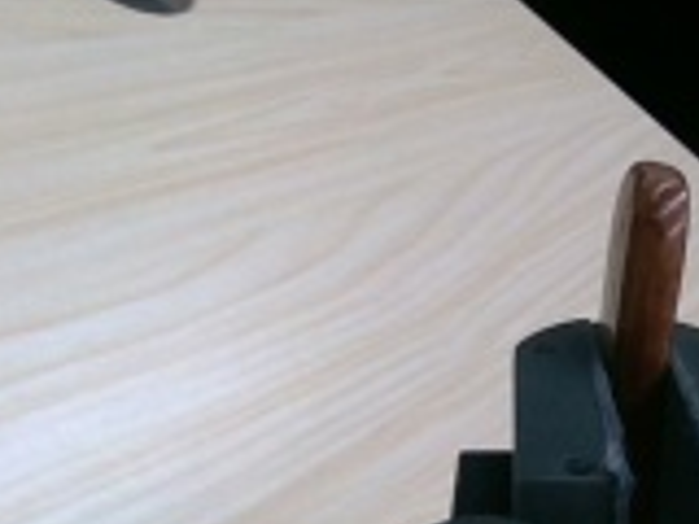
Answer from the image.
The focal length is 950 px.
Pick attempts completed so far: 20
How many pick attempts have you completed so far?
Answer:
20 pick attempts
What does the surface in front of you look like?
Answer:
It is a pale, light-coloured surface with a wood-grain pattern.
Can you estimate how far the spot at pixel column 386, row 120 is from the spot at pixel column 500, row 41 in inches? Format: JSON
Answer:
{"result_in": 5.5}
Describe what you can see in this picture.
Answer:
A brown, rounded-end piece sits between dark gripper parts at the lower right, over a pale wood-grain surface with a black area beyond its edge and part of a dark object at the top left.
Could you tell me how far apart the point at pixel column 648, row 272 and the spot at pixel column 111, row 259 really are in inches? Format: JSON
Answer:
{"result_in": 9.7}
